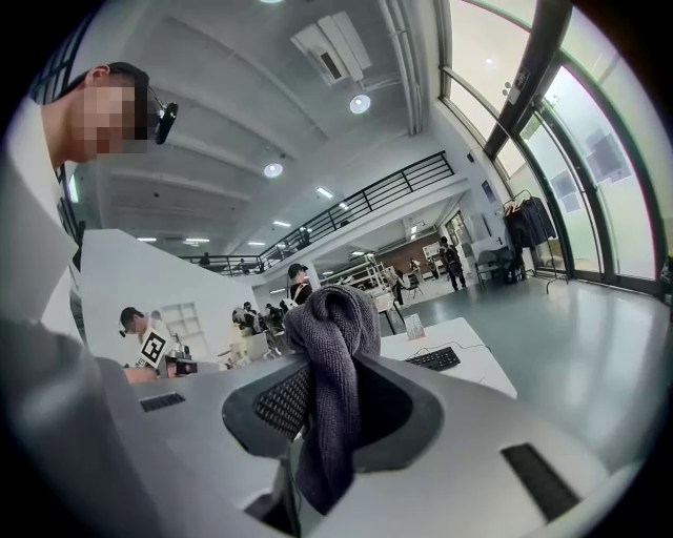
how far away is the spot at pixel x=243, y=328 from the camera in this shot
roughly 11 feet

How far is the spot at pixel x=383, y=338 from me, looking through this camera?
roughly 3 feet

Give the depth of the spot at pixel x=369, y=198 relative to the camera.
roughly 14 feet

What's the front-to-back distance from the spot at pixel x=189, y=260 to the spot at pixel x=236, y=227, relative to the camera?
roughly 4 feet

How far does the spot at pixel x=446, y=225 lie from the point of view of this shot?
roughly 17 feet

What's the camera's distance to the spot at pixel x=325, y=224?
roughly 15 feet

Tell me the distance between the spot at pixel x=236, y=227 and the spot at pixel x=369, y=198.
roughly 16 feet

